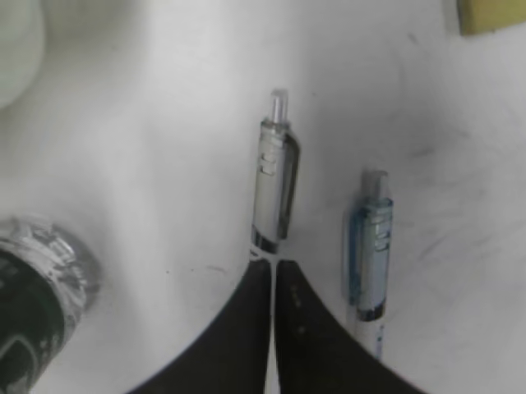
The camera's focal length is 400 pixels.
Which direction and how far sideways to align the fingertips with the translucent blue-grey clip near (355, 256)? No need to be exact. right 35 millimetres
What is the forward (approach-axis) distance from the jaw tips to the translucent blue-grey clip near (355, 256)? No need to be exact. approx. 43 millimetres
